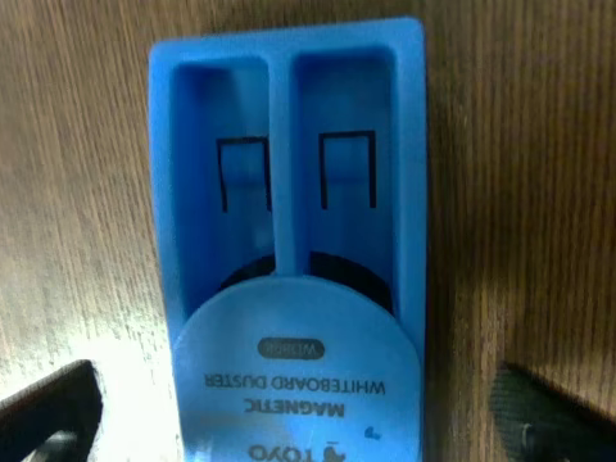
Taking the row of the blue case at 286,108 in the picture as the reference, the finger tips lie below it.
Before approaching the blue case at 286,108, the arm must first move 2 millimeters left and 60 millimeters up.
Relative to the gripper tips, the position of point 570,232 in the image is higher.
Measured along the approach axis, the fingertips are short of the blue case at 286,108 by 7 millimeters.
